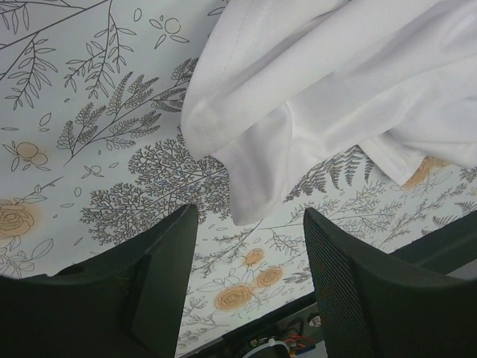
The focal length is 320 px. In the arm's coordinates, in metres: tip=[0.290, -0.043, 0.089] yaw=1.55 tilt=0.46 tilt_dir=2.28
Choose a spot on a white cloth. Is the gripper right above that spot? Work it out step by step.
White cloth: pixel (400, 71)
Going straight down, the gripper lands at: (208, 141)
Offset right in the image ≈ 0.114 m
Offset up in the image ≈ 0.045 m
Image right, in the arm's axes = (cos(yaw), sin(yaw)) = (cos(1.55), sin(1.55)) = (0.021, 1.000)
Image up, in the arm's axes = (-sin(yaw), cos(yaw)) = (-1.000, 0.021)
Move = offset right × image right + offset up × image up = 0.114 × (0.021, 1.000) + 0.045 × (-1.000, 0.021) = (-0.043, 0.115) m
Goal = tip + move = (0.290, -0.043) + (-0.043, 0.115) = (0.247, 0.072) m
Distance to move = √((-0.043)² + 0.115²) = 0.123 m
Lined up (within 0.02 m)? 0.123 ≥ 0.02, so no
